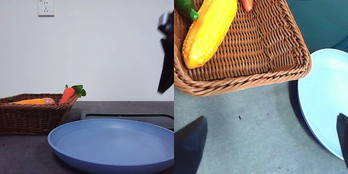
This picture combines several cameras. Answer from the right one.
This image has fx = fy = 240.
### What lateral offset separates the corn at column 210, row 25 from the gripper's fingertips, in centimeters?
left by 8 cm

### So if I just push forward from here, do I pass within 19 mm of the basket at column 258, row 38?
no

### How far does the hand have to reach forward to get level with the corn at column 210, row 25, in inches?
8 in

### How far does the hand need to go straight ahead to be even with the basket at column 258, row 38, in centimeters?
28 cm

